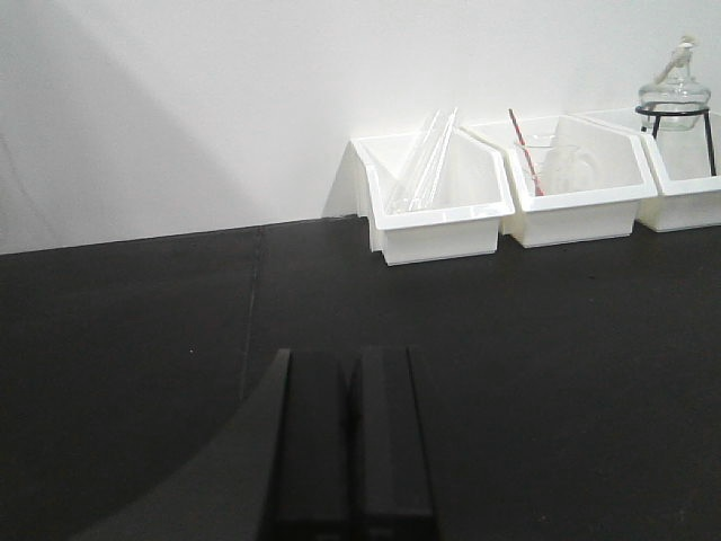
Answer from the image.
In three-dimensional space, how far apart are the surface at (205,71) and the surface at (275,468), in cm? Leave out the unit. 73.0
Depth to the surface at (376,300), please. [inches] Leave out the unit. 22.2
